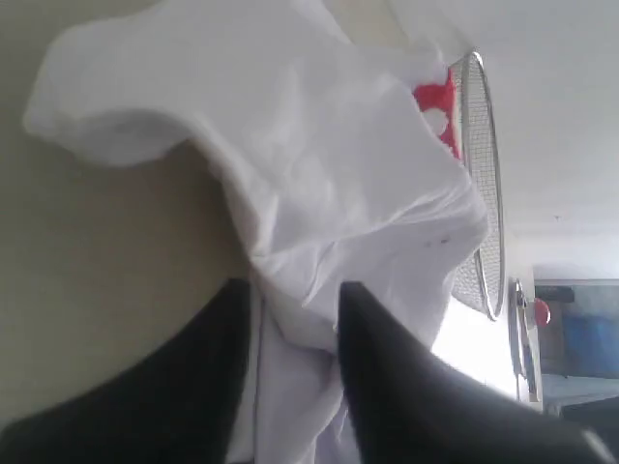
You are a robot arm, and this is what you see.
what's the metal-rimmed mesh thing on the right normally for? It's normally used for straining or sifting things.
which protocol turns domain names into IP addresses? DNS
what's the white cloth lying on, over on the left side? a plain grey-brown surface
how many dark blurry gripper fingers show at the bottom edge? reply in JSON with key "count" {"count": 2}
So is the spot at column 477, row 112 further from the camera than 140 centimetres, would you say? no
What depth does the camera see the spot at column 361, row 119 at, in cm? 18.5 centimetres
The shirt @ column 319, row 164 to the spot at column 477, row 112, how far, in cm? 51.3 centimetres
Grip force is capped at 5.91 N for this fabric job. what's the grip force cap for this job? 5.91 N
